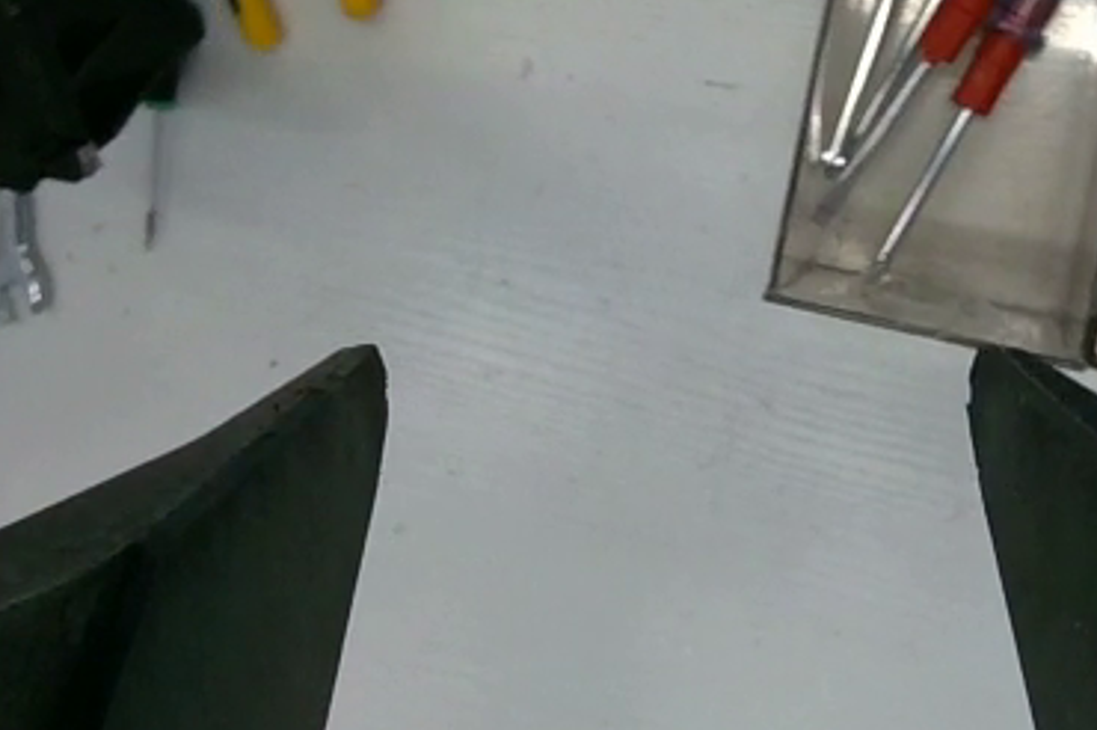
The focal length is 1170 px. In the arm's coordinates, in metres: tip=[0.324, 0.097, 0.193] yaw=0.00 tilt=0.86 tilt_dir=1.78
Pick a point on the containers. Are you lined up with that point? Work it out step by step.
Containers: at (938, 316)
Spot straight below the gripper: (839, 265)
Offset right in the image ≈ 0.028 m
Offset up in the image ≈ -0.015 m
Image right, in the arm's axes = (cos(yaw), sin(yaw)) = (cos(0.00), sin(0.00)) = (1.000, 0.000)
Image up, in the arm's axes = (-sin(yaw), cos(yaw)) = (0.000, 1.000)
Move = offset right · image right + offset up · image up = 0.028 · (1.000, 0.000) + (-0.015) · (0.000, 1.000) = (0.028, -0.015) m
Goal = tip + move = (0.324, 0.097) + (0.028, -0.015) = (0.352, 0.082) m
Length of the move = √(0.028² + (-0.015)²) = 0.032 m
Lined up (within 0.02 m)? 0.032 ≥ 0.02, so no
